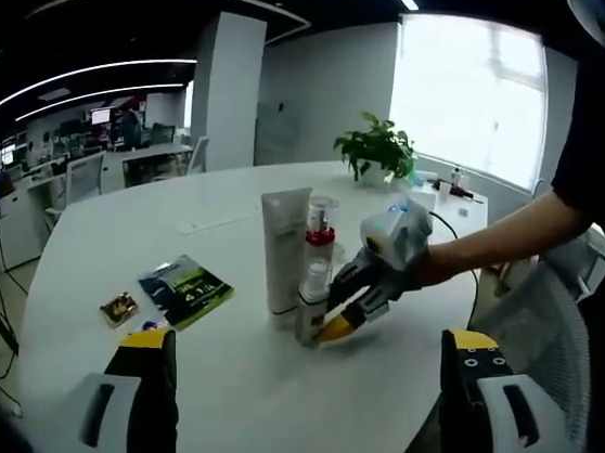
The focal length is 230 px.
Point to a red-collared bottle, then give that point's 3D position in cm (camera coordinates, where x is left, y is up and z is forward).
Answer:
[320, 233], at (-2.1, -0.8, 27.0)

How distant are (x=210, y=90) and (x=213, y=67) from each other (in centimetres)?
31.0

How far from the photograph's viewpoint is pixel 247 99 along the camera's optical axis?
2.675 metres

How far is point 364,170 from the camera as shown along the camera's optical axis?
101.9 centimetres

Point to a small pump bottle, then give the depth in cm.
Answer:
(312, 300), 22.9 cm

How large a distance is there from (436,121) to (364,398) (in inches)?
101.88

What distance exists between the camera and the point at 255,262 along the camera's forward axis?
424mm

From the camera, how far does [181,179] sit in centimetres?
93.6

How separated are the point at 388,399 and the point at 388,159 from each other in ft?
3.164

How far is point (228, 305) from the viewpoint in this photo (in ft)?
1.040

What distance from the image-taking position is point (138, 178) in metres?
2.658

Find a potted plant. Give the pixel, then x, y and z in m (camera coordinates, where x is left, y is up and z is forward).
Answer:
(376, 147), at (-0.335, 0.359, 0.961)

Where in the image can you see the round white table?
(99, 241)

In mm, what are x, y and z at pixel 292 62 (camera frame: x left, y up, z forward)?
(186, 2606, 2958)

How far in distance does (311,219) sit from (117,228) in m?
0.566

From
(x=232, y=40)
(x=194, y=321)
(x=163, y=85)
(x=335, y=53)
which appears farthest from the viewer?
(x=163, y=85)

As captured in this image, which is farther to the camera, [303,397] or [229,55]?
[229,55]

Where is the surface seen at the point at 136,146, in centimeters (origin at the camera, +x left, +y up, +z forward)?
(213.9, 102.2, 223.4)

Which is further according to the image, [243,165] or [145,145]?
[243,165]

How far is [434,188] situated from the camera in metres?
1.300

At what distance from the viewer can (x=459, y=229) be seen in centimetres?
68.6

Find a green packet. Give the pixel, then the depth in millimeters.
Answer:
(185, 288), 329 millimeters

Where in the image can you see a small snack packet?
(119,308)
